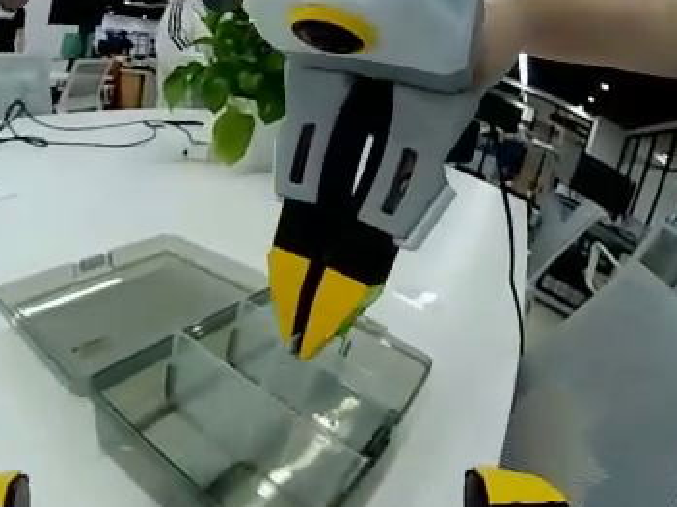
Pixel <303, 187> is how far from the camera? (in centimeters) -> Roughly 17.1 centimeters.
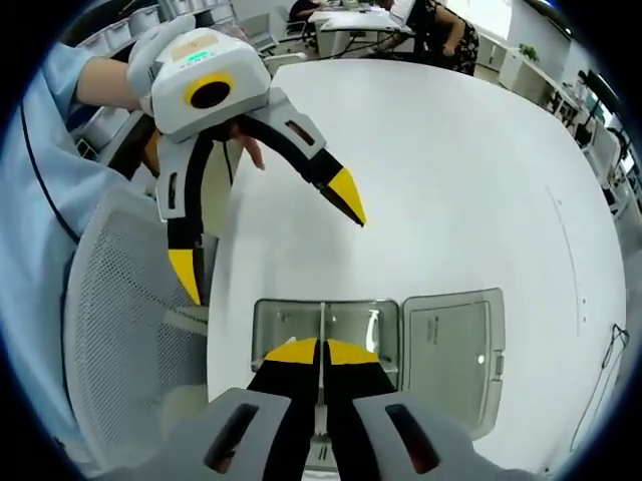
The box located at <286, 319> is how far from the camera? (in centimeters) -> Roughly 16.0 centimeters.
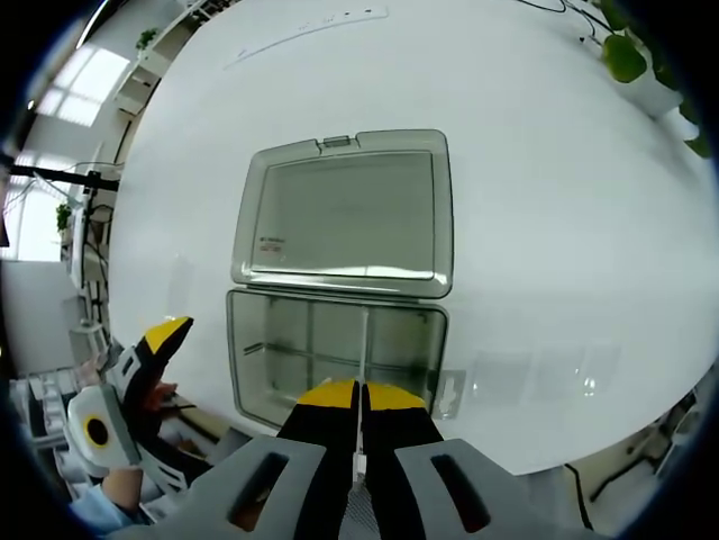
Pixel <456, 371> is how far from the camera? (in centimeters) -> Roughly 16.7 centimeters.
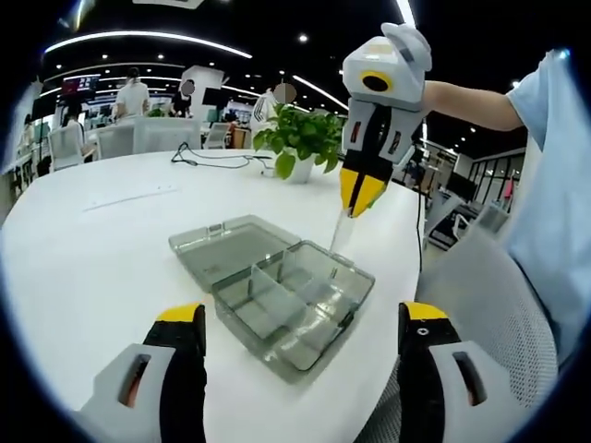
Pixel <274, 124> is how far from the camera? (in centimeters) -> Roughly 67.2 centimeters.
